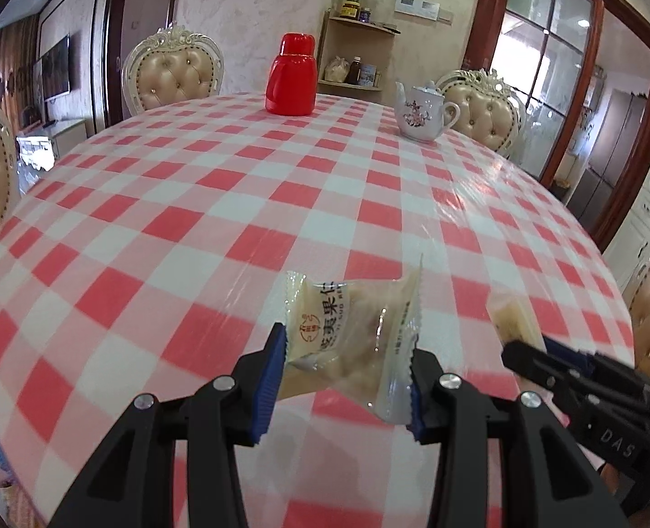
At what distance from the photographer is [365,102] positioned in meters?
0.994

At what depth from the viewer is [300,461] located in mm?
135

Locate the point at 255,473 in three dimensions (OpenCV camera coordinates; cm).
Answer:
(-4.1, 12.1, 12.5)

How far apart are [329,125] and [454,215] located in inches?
16.14

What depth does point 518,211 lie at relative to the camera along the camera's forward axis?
1.482ft

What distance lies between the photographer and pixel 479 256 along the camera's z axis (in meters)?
0.314

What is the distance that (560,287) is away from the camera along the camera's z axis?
29.2cm

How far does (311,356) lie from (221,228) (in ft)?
0.693

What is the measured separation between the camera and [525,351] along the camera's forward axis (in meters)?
0.123

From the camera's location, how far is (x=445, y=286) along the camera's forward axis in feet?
0.868

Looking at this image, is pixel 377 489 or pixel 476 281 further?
pixel 476 281

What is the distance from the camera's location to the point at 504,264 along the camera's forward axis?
12.19 inches

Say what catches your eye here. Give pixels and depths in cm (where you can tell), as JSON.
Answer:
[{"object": "red thermos jug", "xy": [292, 75], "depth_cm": 59.4}, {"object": "red-and-white checked table", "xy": [230, 198], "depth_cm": 32.8}, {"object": "clear-wrapped pastry packet", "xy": [349, 325]}, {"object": "white flowered teapot", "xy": [421, 110], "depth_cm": 59.8}, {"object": "corner shelf", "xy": [357, 53], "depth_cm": 120.5}]

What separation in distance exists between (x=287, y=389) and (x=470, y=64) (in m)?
1.735

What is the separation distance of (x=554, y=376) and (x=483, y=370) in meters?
0.100

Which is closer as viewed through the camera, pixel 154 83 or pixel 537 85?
pixel 154 83

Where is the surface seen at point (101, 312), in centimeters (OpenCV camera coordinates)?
(-19.1, 4.1, 18.0)

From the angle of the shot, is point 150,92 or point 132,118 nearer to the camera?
point 132,118
